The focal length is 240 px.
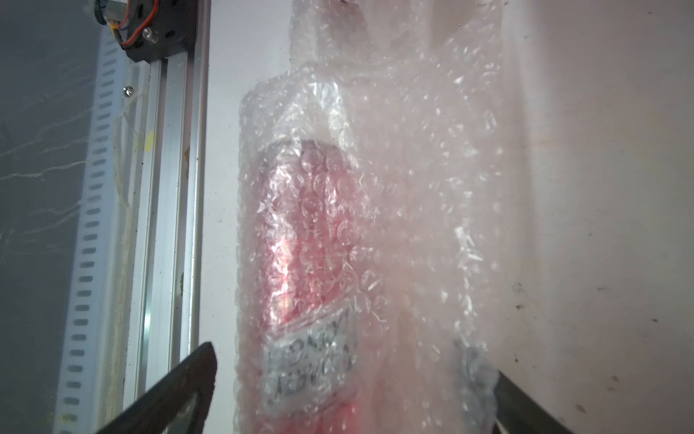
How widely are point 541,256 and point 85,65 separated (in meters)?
0.423

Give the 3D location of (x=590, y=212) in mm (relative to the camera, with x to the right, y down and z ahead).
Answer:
(134, -2, 129)

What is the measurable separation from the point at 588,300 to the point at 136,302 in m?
0.295

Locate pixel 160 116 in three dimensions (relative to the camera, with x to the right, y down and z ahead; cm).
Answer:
(-15.7, -8.3, 21.6)

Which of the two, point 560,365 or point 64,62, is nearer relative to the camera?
point 560,365

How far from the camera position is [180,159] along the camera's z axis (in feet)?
0.668

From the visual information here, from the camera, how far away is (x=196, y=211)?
19.2 centimetres

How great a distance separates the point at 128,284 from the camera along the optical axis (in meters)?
0.195

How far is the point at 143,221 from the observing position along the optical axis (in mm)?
202

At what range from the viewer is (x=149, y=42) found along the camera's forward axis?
0.216 metres

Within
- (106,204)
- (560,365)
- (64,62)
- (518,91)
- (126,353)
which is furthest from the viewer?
(64,62)

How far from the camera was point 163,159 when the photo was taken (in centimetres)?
20.8

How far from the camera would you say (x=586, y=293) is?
12.4 centimetres

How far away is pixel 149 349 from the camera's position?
0.182 metres

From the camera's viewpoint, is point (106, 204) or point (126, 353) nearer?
point (126, 353)

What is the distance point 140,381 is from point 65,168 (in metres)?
0.201

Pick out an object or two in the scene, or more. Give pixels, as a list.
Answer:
- bubble wrap (432, 188)
- white label (315, 357)

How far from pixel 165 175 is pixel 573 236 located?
0.931ft
